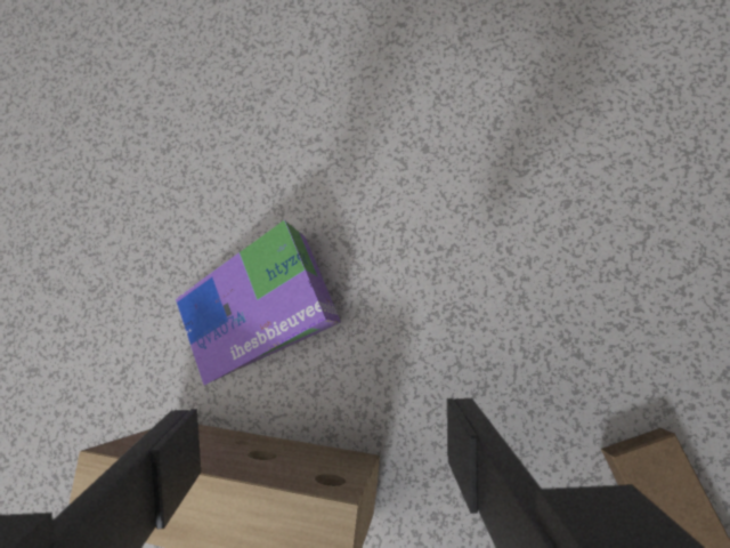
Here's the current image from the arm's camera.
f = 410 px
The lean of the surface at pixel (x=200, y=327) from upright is 69 deg.
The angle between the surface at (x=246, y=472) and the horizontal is 90 deg.
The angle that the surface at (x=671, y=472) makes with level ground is 0 deg.
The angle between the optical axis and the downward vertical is 13 deg.
